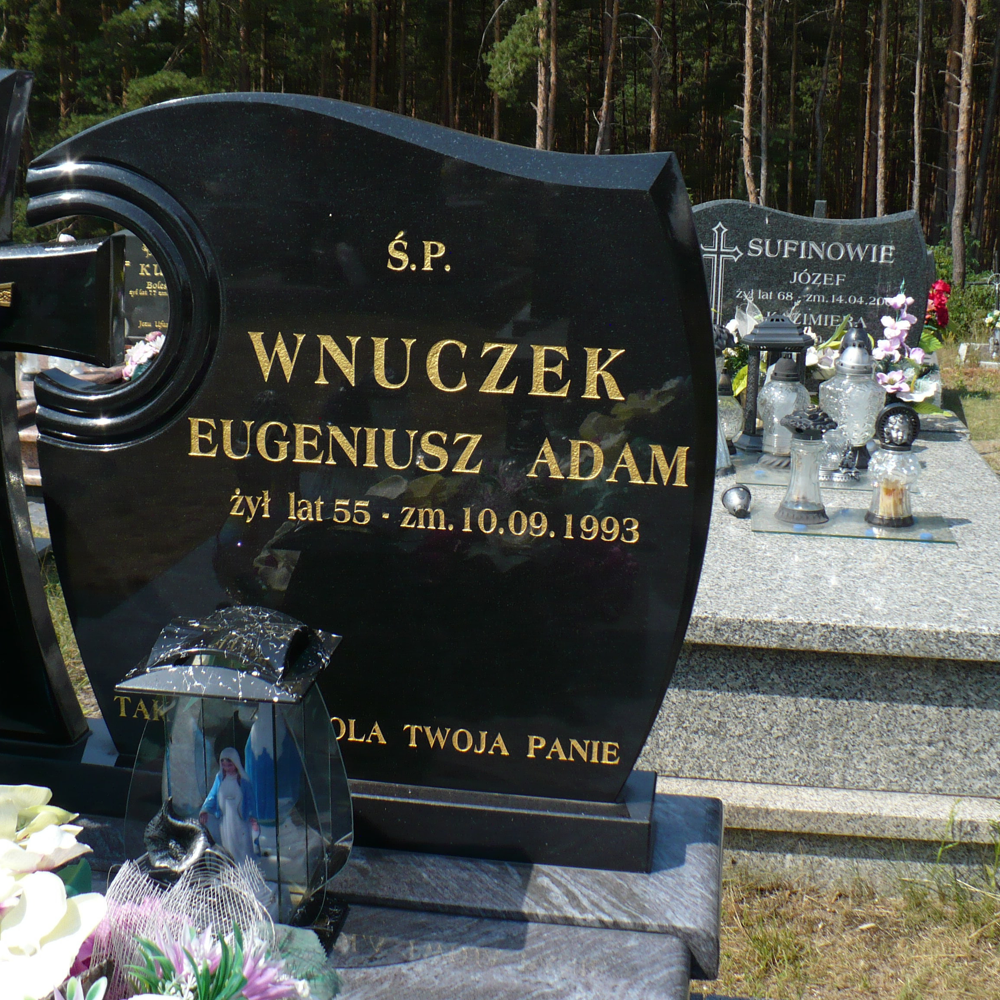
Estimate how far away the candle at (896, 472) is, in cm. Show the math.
Opposite edges: (899, 402), (890, 527)
Actual size ~ 27.2 cm
Apparent size = sqrt((899 - 890)**2 + (527 - 402)**2) = 125 px
Focal length ~ 1430 px
Depth = focal length * actual size / apparent size = 1430 * 27.2 / 125 = 311.2 cm
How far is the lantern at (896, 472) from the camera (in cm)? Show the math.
Opposite edges: (899, 402), (890, 526)
Actual size ~ 27.2 cm
Apparent size = sqrt((899 - 890)**2 + (526 - 402)**2) = 124 px
Depth = focal length * actual size / apparent size = 1430 * 27.2 / 124 = 313.7 cm
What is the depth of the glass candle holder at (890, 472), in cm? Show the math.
Opposite edges: (903, 403), (886, 526)
Actual size ~ 27.1 cm
Apparent size = sqrt((903 - 886)**2 + (526 - 403)**2) = 124 px
Depth = focal length * actual size / apparent size = 1430 * 27.1 / 124 = 312.5 cm
